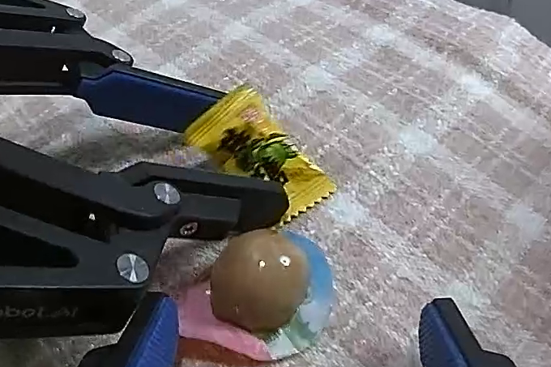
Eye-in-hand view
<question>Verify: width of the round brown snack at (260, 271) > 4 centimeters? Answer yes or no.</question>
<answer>No.</answer>
